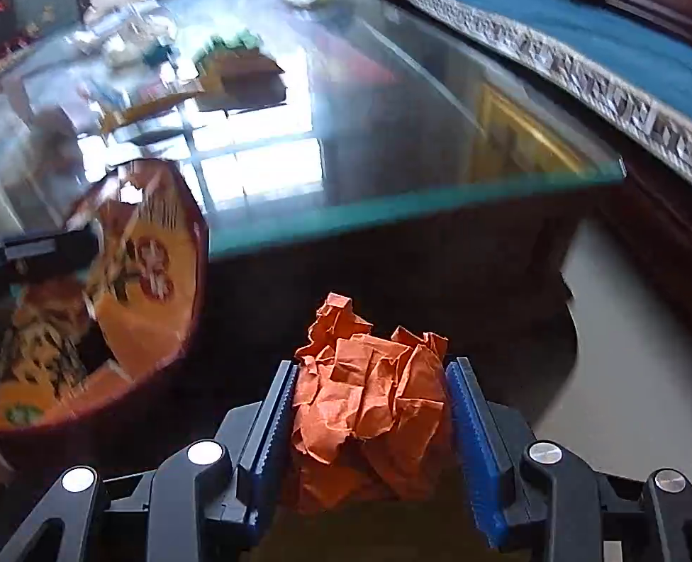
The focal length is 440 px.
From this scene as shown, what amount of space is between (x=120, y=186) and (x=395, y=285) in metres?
0.21

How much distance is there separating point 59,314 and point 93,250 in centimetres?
3.2

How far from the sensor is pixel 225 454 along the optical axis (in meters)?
0.08

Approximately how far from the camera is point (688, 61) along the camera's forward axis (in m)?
0.75

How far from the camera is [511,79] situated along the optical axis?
0.38m

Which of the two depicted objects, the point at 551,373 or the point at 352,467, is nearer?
the point at 352,467

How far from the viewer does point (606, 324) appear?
0.77m

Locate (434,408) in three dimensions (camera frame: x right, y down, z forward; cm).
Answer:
(2.1, 3.1, 10.1)

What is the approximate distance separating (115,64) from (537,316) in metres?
0.64

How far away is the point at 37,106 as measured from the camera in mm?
464

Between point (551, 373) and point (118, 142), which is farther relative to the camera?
point (551, 373)

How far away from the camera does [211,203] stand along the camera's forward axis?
0.26m

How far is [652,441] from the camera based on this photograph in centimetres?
58.6

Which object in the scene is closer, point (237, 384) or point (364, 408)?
point (364, 408)

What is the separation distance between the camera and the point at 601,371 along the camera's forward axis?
2.290 ft

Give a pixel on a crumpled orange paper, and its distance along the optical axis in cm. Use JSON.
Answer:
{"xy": [366, 404], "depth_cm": 10.2}

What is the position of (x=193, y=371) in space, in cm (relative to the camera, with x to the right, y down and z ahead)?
(-11.8, 7.0, 31.7)
